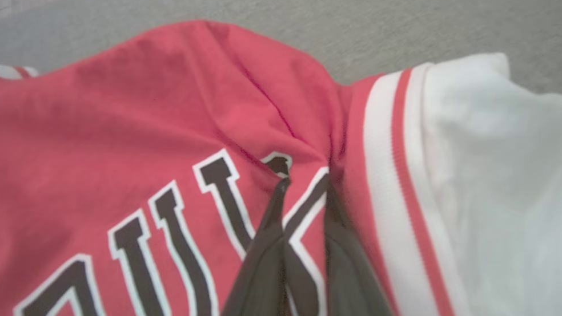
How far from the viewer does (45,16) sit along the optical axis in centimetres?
16.6

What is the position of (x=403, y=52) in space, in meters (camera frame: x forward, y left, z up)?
(0.143, -0.065, 0.056)

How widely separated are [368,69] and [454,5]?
8.3 cm

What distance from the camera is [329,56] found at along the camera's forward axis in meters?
0.142

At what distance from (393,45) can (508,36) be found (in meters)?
0.075

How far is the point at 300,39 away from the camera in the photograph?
0.148 meters

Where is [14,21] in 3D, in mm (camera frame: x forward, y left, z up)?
(166, 153, 79)

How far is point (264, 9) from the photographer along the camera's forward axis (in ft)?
0.526

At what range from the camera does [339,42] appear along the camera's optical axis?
146mm

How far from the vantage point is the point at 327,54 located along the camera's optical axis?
0.142 meters

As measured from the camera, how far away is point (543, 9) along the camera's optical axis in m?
0.166

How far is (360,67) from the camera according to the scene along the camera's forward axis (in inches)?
5.46

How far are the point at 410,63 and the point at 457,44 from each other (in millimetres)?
34

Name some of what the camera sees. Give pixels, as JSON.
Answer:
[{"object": "black lettering", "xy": [184, 252]}, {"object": "white sleeve", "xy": [510, 186]}, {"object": "jersey", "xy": [111, 118]}]
